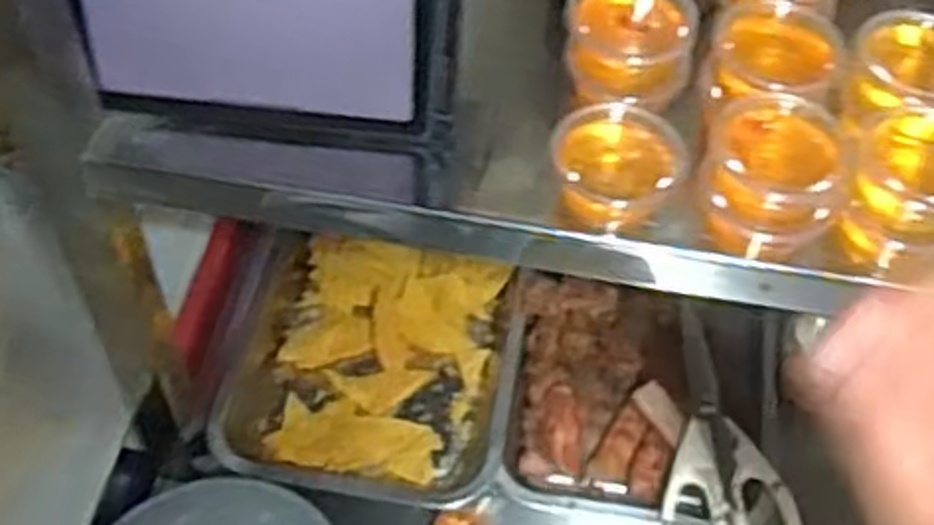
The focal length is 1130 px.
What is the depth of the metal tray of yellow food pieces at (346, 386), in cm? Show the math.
Opposite edges: (245, 345), (503, 390)
Real size ≈ 20.2 cm
Size in the image = √((503 − 245)² + (390 − 345)²) = 262 px
Distance = focal length × real size / size in the image = 1130 × 20.2 / 262 = 87.1 cm
